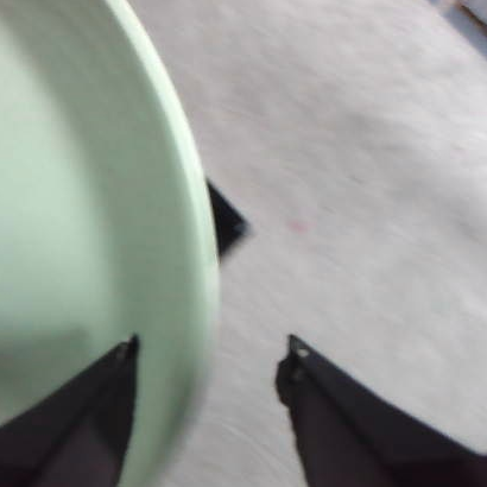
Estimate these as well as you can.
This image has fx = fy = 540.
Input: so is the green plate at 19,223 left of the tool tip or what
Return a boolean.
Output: true
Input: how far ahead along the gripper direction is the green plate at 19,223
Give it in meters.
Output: 0.049
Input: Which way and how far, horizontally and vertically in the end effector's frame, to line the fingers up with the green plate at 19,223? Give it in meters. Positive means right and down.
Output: -0.059, -0.020
